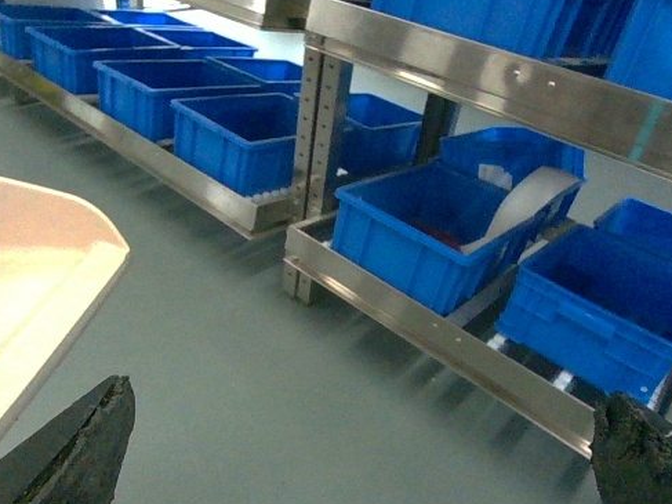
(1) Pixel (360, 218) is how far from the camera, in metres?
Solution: 1.294 metres
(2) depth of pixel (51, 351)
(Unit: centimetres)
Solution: 23.8 centimetres
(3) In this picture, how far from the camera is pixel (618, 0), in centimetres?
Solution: 109.7 centimetres
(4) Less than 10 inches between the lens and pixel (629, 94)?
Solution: nope
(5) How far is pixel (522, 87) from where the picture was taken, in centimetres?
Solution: 89.7 centimetres
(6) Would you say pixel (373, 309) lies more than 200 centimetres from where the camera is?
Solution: nope
